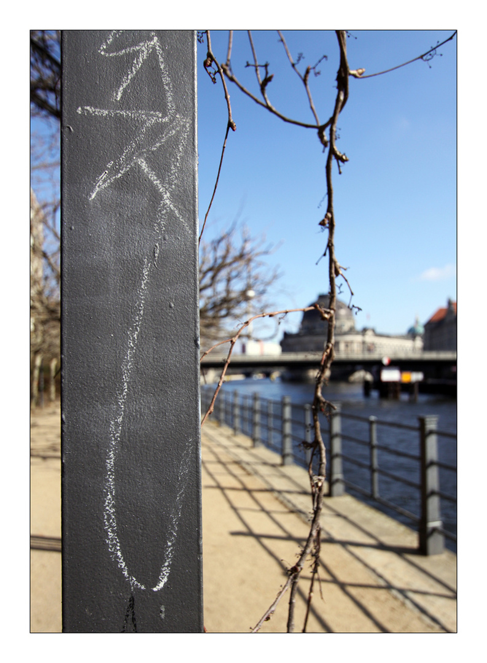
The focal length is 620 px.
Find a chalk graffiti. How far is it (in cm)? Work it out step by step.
Position in the image: (164, 185)
Opposite edges: (132, 607), (140, 42)
Size in the image = sqrt((140 - 132)**2 + (607 - 42)**2) = 565 px
Actual size ~ 53.0 cm
Depth = focal length * actual size / size in the image = 620 * 53.0 / 565 = 58.2 cm
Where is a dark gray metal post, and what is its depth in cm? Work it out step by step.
Position in the image: (131, 332)
Opposite edges: (126, 31), (135, 629)
Size in the image = sqrt((135 - 126)**2 + (629 - 31)**2) = 598 px
Actual size ~ 54.7 cm
Depth = focal length * actual size / size in the image = 620 * 54.7 / 598 = 56.7 cm
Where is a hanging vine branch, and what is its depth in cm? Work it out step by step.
Position in the image: (331, 280)
Opposite edges: (280, 34), (304, 628)
Size in the image = sqrt((304 - 280)**2 + (628 - 34)**2) = 594 px
Actual size ~ 68.6 cm
Depth = focal length * actual size / size in the image = 620 * 68.6 / 594 = 71.6 cm
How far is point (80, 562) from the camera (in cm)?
55.5
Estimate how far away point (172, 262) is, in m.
0.57
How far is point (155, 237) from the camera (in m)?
0.57
